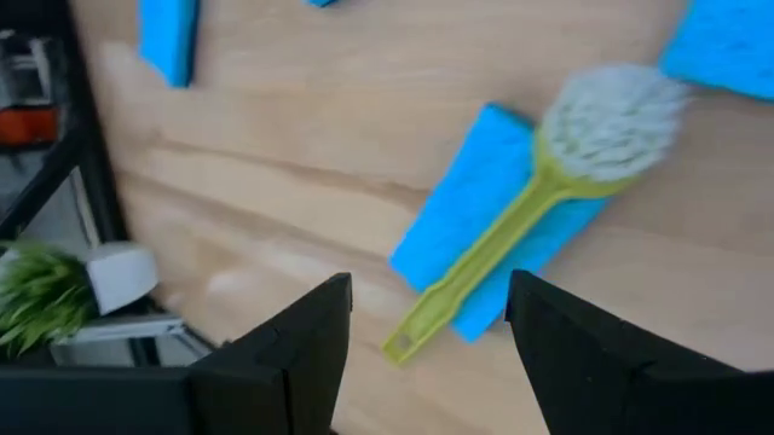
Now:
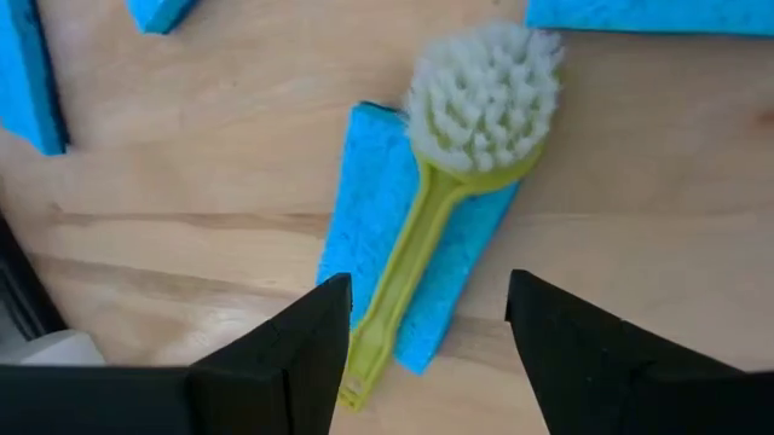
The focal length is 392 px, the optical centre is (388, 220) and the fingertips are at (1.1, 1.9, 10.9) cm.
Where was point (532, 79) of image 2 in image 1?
[659, 116]
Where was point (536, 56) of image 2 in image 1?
[665, 99]
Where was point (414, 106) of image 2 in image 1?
[549, 116]
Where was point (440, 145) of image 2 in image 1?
[562, 151]
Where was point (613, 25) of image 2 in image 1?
[733, 87]
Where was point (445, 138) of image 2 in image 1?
[569, 147]
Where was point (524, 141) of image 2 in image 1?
[634, 164]
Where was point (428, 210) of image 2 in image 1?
[531, 203]
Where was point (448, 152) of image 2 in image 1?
[567, 158]
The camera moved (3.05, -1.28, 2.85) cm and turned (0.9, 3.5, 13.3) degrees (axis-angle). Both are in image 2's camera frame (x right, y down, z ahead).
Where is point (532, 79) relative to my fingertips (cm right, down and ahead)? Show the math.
In image 1: (659, 116)
Lens distortion: small
With the camera's turn undone = (659, 116) rotated by (-0.9, -3.5, -13.3) degrees = (595, 72)
Disparity in x = 595 - 532 = 63 px
Pixels from centre = 595 - 388 = 207 px
Depth = (focal length × move right - pixels from centre × move ahead) / disparity = (392 × 3.05 - 207 × 2.85) / 63 = (1195.6 - 589.95) / 63 = 605.65 / 63 = 9.6 cm
Right of the camera = (x - centre x) × depth / focal length = (532 - 388) × 9.6 / 392 = 3.5 cm
Down from the camera = (y - centre y) × depth / focal length = (79 - 220) × 9.6 / 392 = -3.5 cm
Offset = (right, down, depth) - fingertips = (3.5, -3.5, 9.6) - (1.1, 1.9, 10.9) = (2.4, -5.4, -1.3) cm
Between the fingers? no
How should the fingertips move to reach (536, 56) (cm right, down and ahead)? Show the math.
In image 1: (665, 99)
Lens distortion: small
With the camera's turn undone = (665, 99) rotated by (-0.9, -3.5, -13.3) degrees = (597, 55)
Disparity in x = 597 - 536 = 61 px
Pixels from centre = 597 - 388 = 209 px
Depth = (focal length × move right - pixels from centre × move ahead) / disparity = (392 × 3.05 - 209 × 2.85) / 61 = (1195.6 - 595.65) / 61 = 599.95 / 61 = 9.8 cm
Right of the camera = (x - centre x) × depth / focal length = (536 - 388) × 9.8 / 392 = 3.7 cm
Down from the camera = (y - centre y) × depth / focal length = (56 - 220) × 9.8 / 392 = -4.1 cm
Offset = (right, down, depth) - fingertips = (3.7, -4.1, 9.8) - (1.1, 1.9, 10.9) = (2.6, -6.0, -1.1) cm
Between the fingers? no
